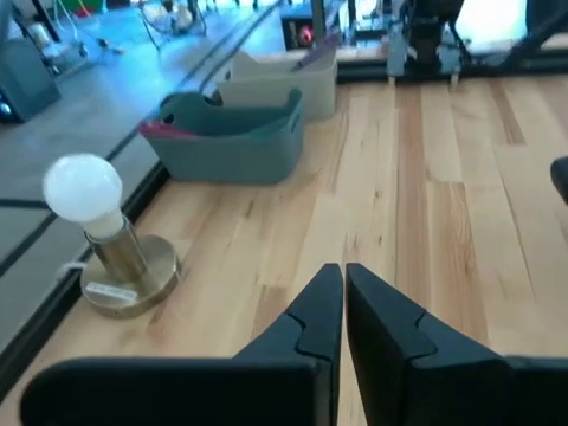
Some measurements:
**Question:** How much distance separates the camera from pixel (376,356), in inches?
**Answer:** Roughly 2.8 inches

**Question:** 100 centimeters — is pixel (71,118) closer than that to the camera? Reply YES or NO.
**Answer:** NO

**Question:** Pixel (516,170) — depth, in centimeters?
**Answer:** Roughly 45.6 centimeters

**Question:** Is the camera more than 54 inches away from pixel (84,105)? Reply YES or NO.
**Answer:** YES

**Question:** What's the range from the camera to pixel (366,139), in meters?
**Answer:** Roughly 0.568 meters

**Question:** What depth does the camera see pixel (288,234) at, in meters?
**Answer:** Roughly 0.446 meters

